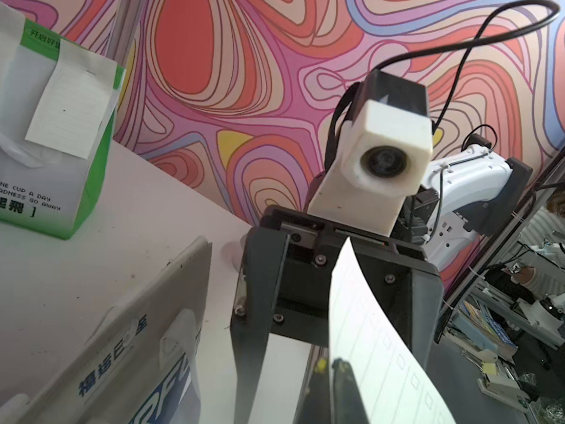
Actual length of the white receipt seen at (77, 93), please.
13.7 centimeters
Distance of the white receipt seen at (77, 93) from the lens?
45.9 centimeters
